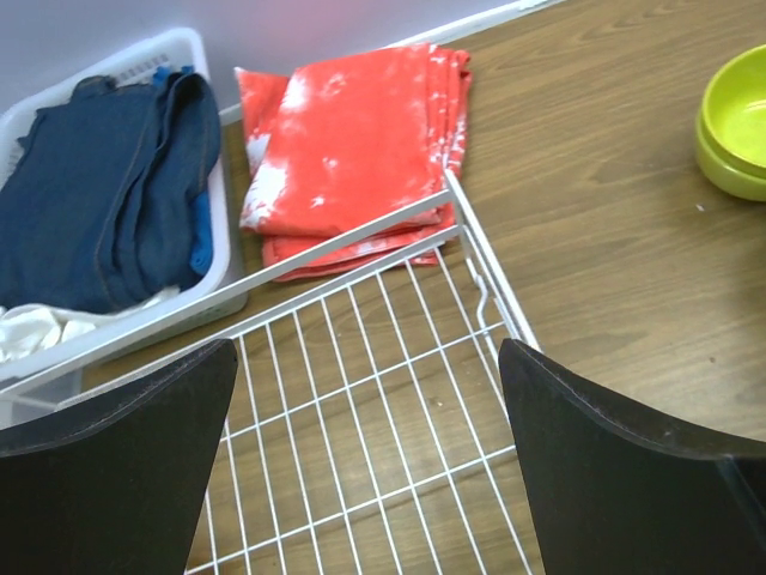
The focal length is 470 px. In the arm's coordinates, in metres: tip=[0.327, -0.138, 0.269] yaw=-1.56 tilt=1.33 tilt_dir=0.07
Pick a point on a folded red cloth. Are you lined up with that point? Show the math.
Folded red cloth: pixel (347, 144)
Where the gripper would land if lowered straight down: (454, 451)
Gap right in the picture ≈ -0.082 m
Gap up in the picture ≈ 0.294 m
Picture right, in the arm's axes = (cos(yaw), sin(yaw)) = (cos(-1.56), sin(-1.56)) = (0.011, -1.000)
Picture up, in the arm's axes = (-sin(yaw), cos(yaw)) = (1.000, 0.011)
Move = gap right × picture right + gap up × picture up = -0.082 × (0.011, -1.000) + 0.294 × (1.000, 0.011) = (0.293, 0.085) m
Goal = tip + move = (0.327, -0.138) + (0.293, 0.085) = (0.620, -0.053) m
Length of the move = √(0.293² + 0.085²) = 0.305 m
Lined up (within 0.02 m)? 0.305 ≥ 0.02, so no
